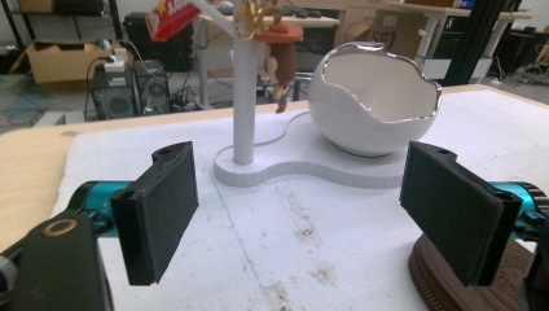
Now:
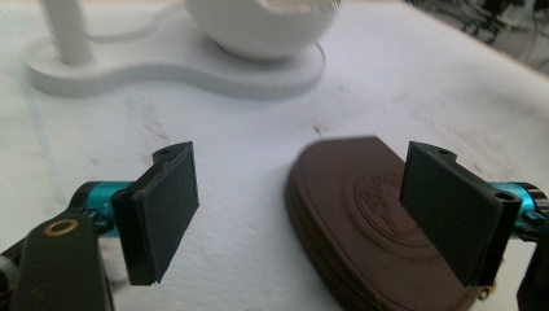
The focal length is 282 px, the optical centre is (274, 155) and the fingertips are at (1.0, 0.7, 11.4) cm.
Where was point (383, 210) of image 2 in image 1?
[511, 290]
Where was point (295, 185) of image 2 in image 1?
[422, 259]
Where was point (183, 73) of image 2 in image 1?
[312, 167]
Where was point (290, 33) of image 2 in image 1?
[390, 133]
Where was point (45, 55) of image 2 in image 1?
[224, 156]
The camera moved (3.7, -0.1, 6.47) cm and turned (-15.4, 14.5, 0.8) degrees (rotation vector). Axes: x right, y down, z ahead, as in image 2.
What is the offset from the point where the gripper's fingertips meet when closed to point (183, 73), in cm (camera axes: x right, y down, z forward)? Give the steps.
Match in image 1: (312, 167)
Lens distortion: small
With the camera's turn undone = (312, 167) rotated by (15.4, -14.5, -0.8) degrees = (239, 90)
Parallax in x = 239 - 183 = 56 px
Pixels from centre = 239 - 274 = -35 px
Depth = (focal length * move right - pixels from centre * move ahead) / parallax = (282 * 3.7 - (-35) * 6.47) / 56 = (1043.4 - (-226.45)) / 56 = 1269.85 / 56 = 22.7 cm
Right of the camera = (x - centre x) * depth / focal length = (183 - 274) * 22.7 / 282 = -7.3 cm
Down from the camera = (y - centre y) * depth / focal length = (73 - 155) * 22.7 / 282 = -6.6 cm
From the fingertips = (right, down, depth) - fingertips = (-7.3, -6.6, 22.7) - (1.0, 0.7, 11.4) = (-8.3, -7.3, 11.3) cm
Between the fingers? no
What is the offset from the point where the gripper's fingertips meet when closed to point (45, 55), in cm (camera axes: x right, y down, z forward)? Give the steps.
Match in image 1: (224, 156)
Lens distortion: small
With the camera's turn undone = (224, 156) rotated by (15.4, -14.5, -0.8) degrees = (141, 76)
Parallax in x = 141 - 45 = 96 px
Pixels from centre = 141 - 274 = -133 px
Depth = (focal length * move right - pixels from centre * move ahead) / parallax = (282 * 3.7 - (-133) * 6.47) / 96 = (1043.4 - (-860.51)) / 96 = 1903.91 / 96 = 19.8 cm
Right of the camera ~ -16.3 cm
Down from the camera ~ -7.1 cm
From the fingertips = (right, down, depth) - fingertips = (-16.3, -7.1, 19.8) - (1.0, 0.7, 11.4) = (-17.3, -7.8, 8.4) cm
Between the fingers? no
